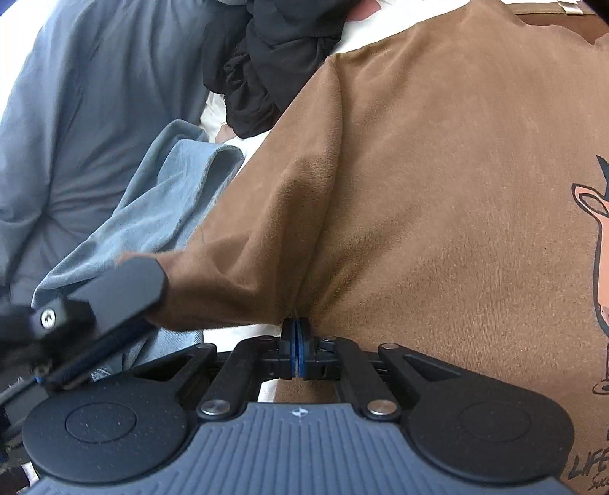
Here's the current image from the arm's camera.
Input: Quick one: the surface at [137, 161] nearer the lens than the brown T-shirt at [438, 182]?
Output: no
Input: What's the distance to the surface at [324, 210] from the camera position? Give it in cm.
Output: The camera is 16 centimeters from the surface at [324, 210].
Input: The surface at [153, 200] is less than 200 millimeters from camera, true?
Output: no
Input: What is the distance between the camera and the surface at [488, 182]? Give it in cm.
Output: 11 centimeters from the camera.
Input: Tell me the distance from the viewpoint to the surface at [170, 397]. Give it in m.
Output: Around 0.06 meters.
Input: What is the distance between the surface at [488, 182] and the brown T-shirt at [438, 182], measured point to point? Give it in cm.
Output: They're about 3 centimeters apart.
